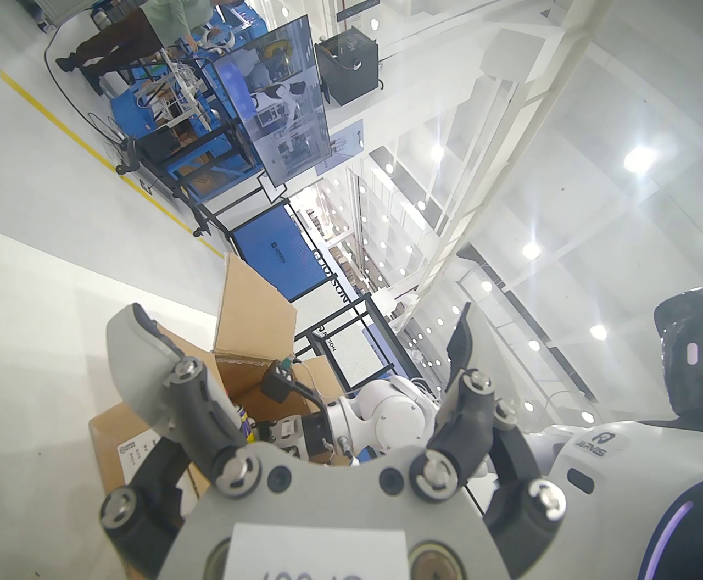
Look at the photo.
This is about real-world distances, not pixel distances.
The straight-line distance between the spot at (459, 207) and the spot at (553, 289) is 230 cm.
Comparing the spot at (124, 149) and the spot at (313, 6), the more distant object is the spot at (313, 6).
Comparing the spot at (553, 289) with the spot at (130, 271), the nearer to the camera is the spot at (130, 271).
In camera coordinates, the spot at (268, 104) has a depth of 229 cm.
The camera is separated from the spot at (553, 183) by 396 cm.
The direct distance between the spot at (124, 149) and the spot at (553, 183) works out to 554 cm.
